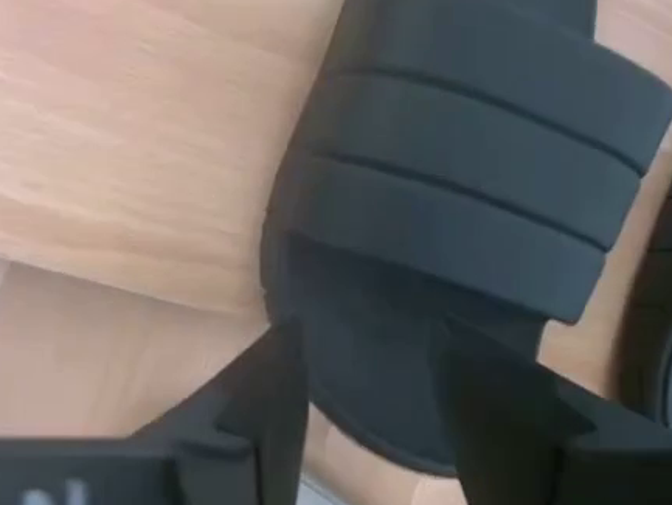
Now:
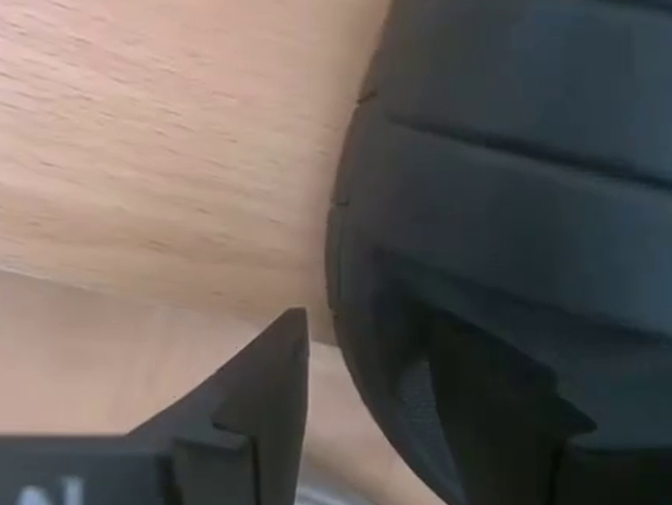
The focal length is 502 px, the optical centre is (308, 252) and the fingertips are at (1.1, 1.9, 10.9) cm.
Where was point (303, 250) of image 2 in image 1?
[244, 254]
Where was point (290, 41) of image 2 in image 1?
[238, 109]
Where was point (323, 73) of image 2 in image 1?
[261, 131]
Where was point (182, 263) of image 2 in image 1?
[154, 262]
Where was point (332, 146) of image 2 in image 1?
[267, 182]
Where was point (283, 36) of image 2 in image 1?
[233, 106]
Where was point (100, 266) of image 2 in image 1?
[94, 263]
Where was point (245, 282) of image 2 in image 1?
[203, 275]
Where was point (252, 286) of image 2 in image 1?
[207, 280]
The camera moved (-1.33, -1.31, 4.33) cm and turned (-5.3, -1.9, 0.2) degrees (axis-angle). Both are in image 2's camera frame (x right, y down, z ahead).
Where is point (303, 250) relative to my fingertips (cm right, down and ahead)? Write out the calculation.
Same point in image 1: (244, 254)
Lens distortion: small
Without the rotation = (244, 254) rotated by (5.3, 1.9, -0.2) degrees = (261, 208)
Parallax in x = 261 - 303 = -42 px
Pixels from centre = 261 - 308 = -47 px
Depth = (focal length * move right - pixels from centre * move ahead) / parallax = (502 * (-1.33) - (-47) * 4.33) / (-42) = (-667.66 - (-203.51)) / (-42) = -464.15 / (-42) = 11.1 cm
Right of the camera = (x - centre x) * depth / focal length = (303 - 308) * 11.1 / 502 = -0.1 cm
Down from the camera = (y - centre y) * depth / focal length = (250 - 252) * 11.1 / 502 = 0.0 cm
Offset = (right, down, depth) - fingertips = (-0.1, 0.0, 11.1) - (1.1, 1.9, 10.9) = (-1.2, -1.9, 0.2) cm
Between the fingers? maybe
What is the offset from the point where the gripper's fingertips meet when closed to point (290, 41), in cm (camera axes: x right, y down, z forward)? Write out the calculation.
Same point in image 1: (238, 109)
Lens distortion: small
Without the rotation = (238, 109) rotated by (5.3, 1.9, -0.2) degrees = (252, 58)
Parallax in x = 252 - 290 = -38 px
Pixels from centre = 252 - 308 = -56 px
Depth = (focal length * move right - pixels from centre * move ahead) / parallax = (502 * (-1.33) - (-56) * 4.33) / (-38) = (-667.66 - (-242.48)) / (-38) = -425.18 / (-38) = 11.2 cm
Right of the camera = (x - centre x) * depth / focal length = (290 - 308) * 11.2 / 502 = -0.4 cm
Down from the camera = (y - centre y) * depth / focal length = (41 - 252) * 11.2 / 502 = -4.7 cm
Offset = (right, down, depth) - fingertips = (-0.4, -4.7, 11.2) - (1.1, 1.9, 10.9) = (-1.5, -6.6, 0.3) cm
Between the fingers? no
